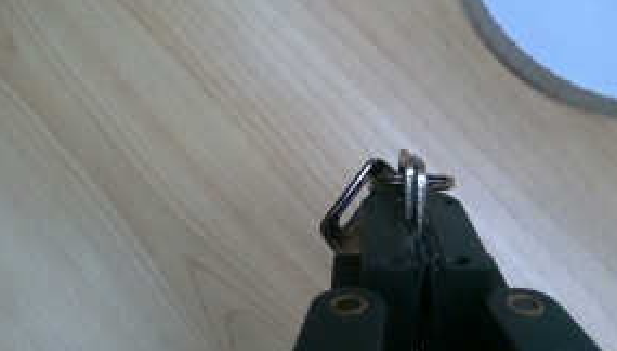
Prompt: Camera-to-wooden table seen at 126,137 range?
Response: 23.3 centimeters

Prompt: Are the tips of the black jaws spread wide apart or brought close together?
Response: The tips of the black jaws are brought close together.

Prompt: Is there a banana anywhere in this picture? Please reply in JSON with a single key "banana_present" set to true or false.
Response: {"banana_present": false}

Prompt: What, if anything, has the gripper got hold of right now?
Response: It is holding some shiny metal rings or loops linked together, which look like a key ring.

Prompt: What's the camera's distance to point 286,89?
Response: 22.8 centimeters

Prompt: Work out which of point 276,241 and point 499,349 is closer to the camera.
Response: point 499,349

